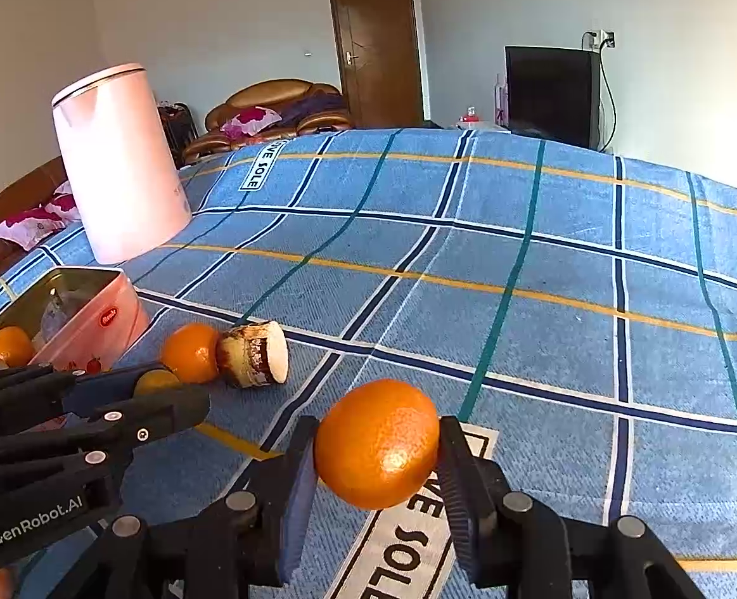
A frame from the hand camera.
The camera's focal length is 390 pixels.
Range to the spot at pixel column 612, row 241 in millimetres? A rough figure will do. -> 269 millimetres
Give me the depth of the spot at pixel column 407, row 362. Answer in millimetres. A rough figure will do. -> 202 millimetres
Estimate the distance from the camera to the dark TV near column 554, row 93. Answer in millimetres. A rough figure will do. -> 1396 millimetres
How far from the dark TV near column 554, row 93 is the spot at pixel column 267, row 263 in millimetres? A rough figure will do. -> 1658 millimetres
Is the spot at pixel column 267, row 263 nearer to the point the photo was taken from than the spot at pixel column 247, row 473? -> no
